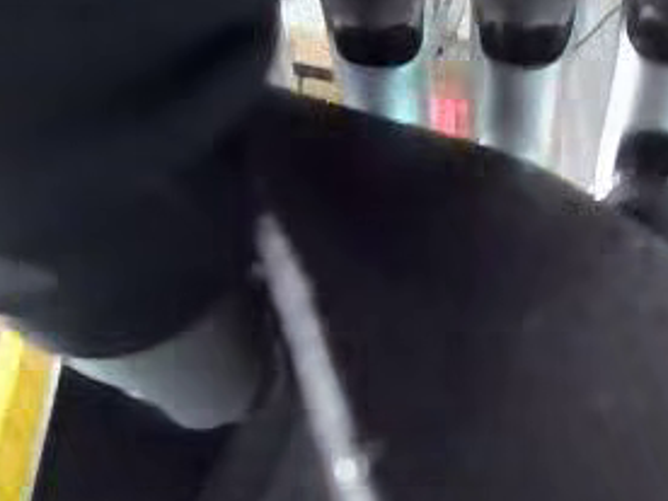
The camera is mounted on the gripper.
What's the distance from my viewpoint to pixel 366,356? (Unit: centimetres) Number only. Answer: 6.2
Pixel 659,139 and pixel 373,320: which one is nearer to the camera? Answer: pixel 373,320
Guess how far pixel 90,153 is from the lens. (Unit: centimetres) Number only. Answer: 5.8
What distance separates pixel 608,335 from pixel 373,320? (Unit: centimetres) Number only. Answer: 2.2
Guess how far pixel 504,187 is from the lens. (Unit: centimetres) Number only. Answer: 8.0
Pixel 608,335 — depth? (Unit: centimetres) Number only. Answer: 6.6
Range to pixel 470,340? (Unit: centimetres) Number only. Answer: 6.4
